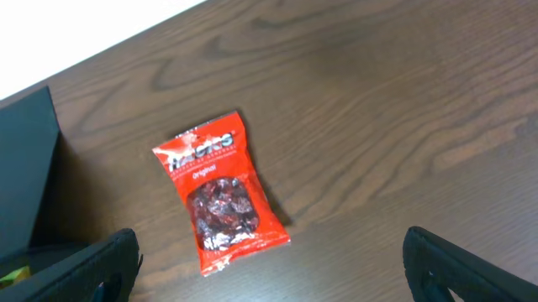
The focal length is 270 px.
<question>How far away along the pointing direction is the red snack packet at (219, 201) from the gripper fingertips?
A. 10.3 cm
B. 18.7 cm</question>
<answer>B.</answer>
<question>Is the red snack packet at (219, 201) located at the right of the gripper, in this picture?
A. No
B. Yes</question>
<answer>A.</answer>
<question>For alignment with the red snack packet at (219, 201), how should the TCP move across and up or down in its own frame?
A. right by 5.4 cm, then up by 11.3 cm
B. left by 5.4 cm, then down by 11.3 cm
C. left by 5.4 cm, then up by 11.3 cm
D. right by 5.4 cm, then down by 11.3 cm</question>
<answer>B.</answer>
